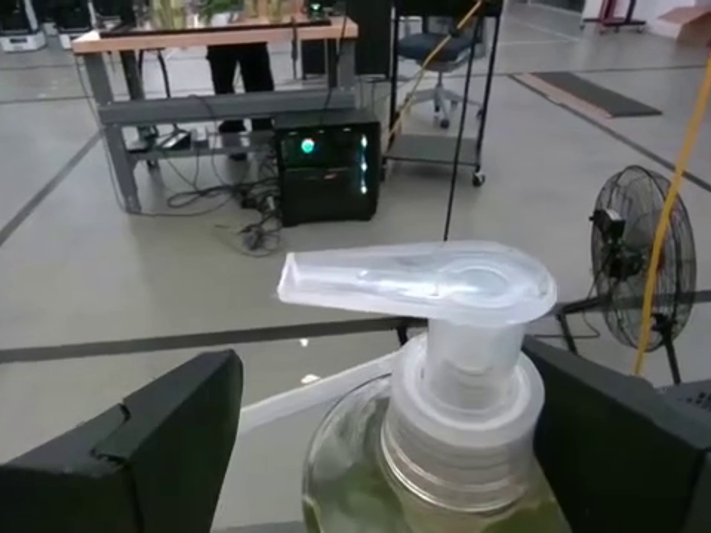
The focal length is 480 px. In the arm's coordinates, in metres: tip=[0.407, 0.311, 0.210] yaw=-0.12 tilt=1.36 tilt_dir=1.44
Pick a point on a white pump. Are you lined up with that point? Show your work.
White pump: at (467, 393)
Where the gripper would land if lowered straight down: (369, 354)
Error right in the image ≈ 0.019 m
Error up in the image ≈ -0.014 m
Image right, in the arm's axes = (cos(yaw), sin(yaw)) = (cos(-0.12), sin(-0.12)) = (0.993, -0.120)
Image up, in the arm's axes = (-sin(yaw), cos(yaw)) = (0.120, 0.993)
Move = error right × image right + error up × image up = 0.019 × (0.993, -0.120) + (-0.014) × (0.120, 0.993) = (0.017, -0.016) m
New position = tip + move = (0.407, 0.311) + (0.017, -0.016) = (0.424, 0.295) m
Distance to move = √(0.017² + (-0.016)²) = 0.023 m
Lined up (within 0.02 m)? 0.023 ≥ 0.02, so no
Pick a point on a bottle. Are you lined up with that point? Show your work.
Bottle: at (421, 467)
Where the gripper would land if lowered straight down: (369, 354)
Error right in the image ≈ 0.010 m
Error up in the image ≈ -0.020 m
Image right, in the arm's axes = (cos(yaw), sin(yaw)) = (cos(-0.12), sin(-0.12)) = (0.993, -0.120)
Image up, in the arm's axes = (-sin(yaw), cos(yaw)) = (0.120, 0.993)
Move = error right × image right + error up × image up = 0.010 × (0.993, -0.120) + (-0.020) × (0.120, 0.993) = (0.008, -0.021) m
New position = tip + move = (0.407, 0.311) + (0.008, -0.021) = (0.415, 0.290) m
Distance to move = √(0.008² + (-0.021)²) = 0.022 m
Lined up (within 0.02 m)? 0.022 ≥ 0.02, so no
